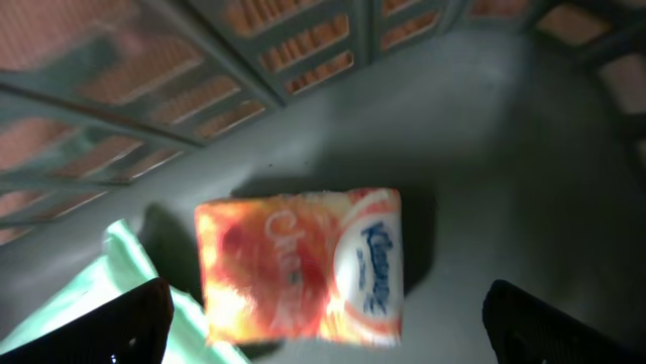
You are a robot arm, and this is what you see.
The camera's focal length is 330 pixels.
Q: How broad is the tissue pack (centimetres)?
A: Approx. 4.9 cm.
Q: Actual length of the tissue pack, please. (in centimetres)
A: Approx. 7.0 cm.
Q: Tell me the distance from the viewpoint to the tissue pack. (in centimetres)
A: Approx. 11.1 cm.
